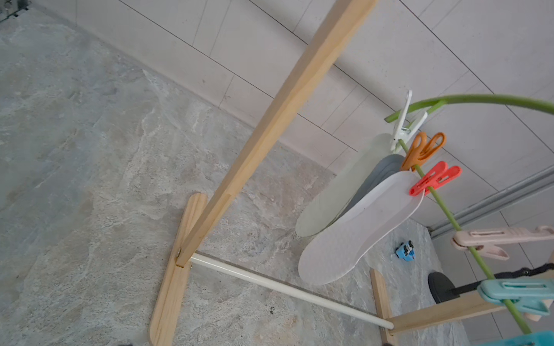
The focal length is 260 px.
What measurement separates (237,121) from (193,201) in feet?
0.826

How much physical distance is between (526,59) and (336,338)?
1.957 ft

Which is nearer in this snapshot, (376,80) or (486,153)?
(376,80)

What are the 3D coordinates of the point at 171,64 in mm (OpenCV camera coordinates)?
(-223, -210, 554)

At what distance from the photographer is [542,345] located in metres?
0.170

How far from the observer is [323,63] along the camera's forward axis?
0.165 meters

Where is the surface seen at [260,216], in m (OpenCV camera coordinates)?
(-0.033, 0.077, 0.471)

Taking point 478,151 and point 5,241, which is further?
point 478,151

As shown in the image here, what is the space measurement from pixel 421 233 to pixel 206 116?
0.706 meters

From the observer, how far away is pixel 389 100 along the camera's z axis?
0.613 metres

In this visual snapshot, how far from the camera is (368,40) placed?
535mm

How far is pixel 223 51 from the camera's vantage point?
54.1 centimetres

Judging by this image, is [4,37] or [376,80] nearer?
[4,37]

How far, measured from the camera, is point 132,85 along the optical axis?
475mm

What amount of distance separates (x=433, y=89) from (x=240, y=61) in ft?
1.333

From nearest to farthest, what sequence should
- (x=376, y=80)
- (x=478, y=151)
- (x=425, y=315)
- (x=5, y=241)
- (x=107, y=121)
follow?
(x=5, y=241) → (x=107, y=121) → (x=425, y=315) → (x=376, y=80) → (x=478, y=151)

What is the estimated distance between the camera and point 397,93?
603 millimetres

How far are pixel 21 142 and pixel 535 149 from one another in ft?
3.347

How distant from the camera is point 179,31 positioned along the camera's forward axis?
516mm

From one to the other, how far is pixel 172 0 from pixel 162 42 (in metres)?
0.073

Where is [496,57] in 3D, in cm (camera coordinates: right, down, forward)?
(40.7, -19.7, 55.4)

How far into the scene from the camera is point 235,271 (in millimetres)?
355

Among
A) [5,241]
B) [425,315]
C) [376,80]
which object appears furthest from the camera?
[376,80]
